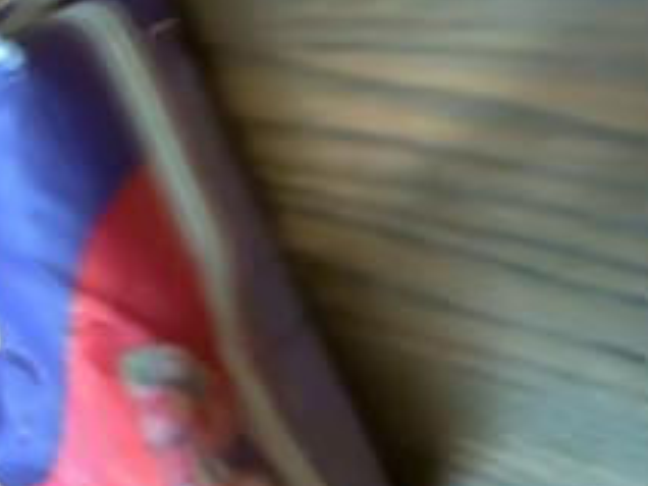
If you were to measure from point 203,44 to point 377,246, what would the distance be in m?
0.046

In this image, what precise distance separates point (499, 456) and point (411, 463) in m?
0.018

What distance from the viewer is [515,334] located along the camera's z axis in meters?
0.169

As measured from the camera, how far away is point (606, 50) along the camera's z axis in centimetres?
14.6

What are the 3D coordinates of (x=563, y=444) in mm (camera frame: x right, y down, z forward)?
(41, 35, 174)

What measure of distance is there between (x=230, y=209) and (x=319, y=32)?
0.104ft

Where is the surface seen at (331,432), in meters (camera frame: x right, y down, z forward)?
(0.001, 0.033, 0.172)

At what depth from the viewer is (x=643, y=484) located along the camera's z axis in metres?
0.171

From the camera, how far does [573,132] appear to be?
0.501ft

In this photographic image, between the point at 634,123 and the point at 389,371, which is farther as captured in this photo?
the point at 389,371

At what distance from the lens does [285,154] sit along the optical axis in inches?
6.82

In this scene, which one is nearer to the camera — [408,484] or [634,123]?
[634,123]

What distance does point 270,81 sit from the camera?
16.9 centimetres

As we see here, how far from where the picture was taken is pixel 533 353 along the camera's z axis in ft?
0.556

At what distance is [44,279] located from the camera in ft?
0.438

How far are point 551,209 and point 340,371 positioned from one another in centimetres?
5.2

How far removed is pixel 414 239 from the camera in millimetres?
170

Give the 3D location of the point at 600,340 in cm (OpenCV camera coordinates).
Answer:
(4.4, 1.6, 16.4)

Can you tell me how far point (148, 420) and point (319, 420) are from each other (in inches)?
1.55

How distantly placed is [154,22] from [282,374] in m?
0.059
